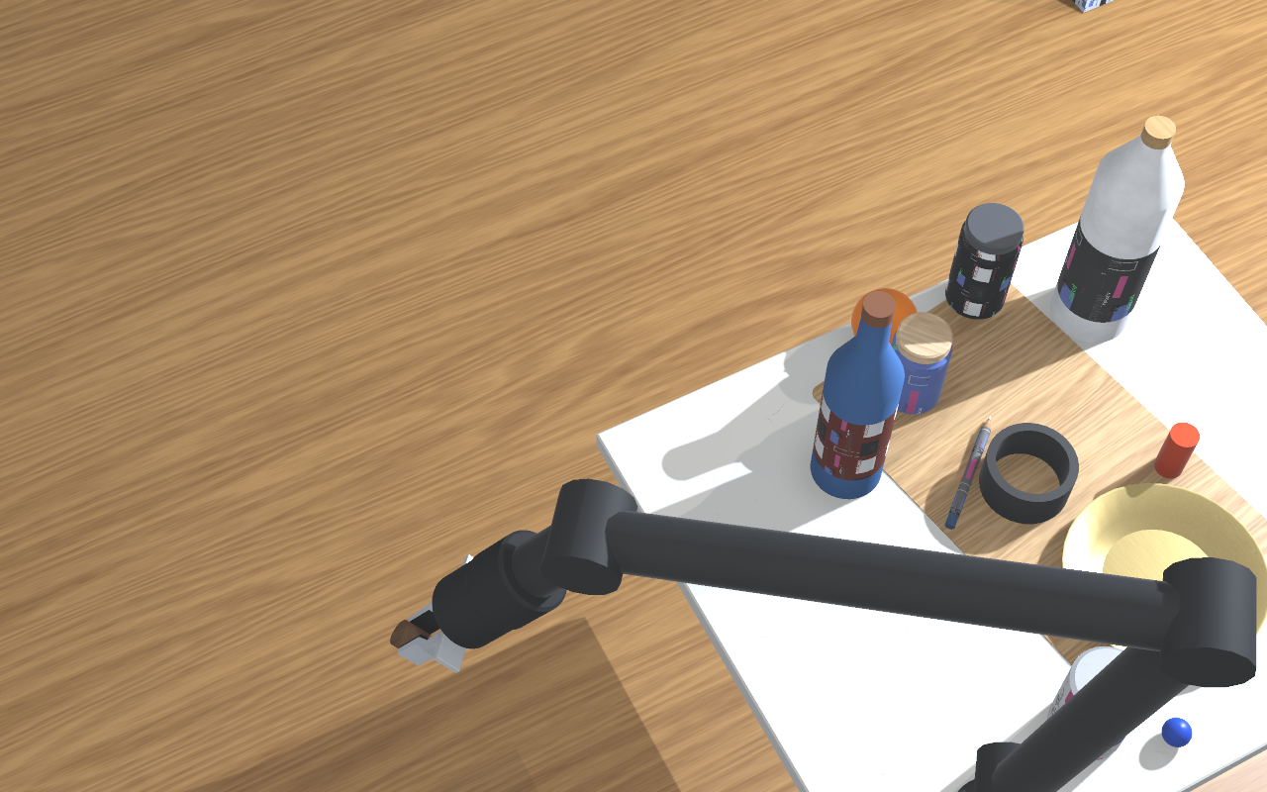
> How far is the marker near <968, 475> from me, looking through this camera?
About 1.80 m.
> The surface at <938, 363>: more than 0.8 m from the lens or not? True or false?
True.
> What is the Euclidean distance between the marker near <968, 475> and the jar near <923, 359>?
About 0.14 m.
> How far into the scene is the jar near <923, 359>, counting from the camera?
About 1.76 m.
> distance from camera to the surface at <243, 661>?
About 2.50 m.
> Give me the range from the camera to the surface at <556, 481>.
About 2.66 m.
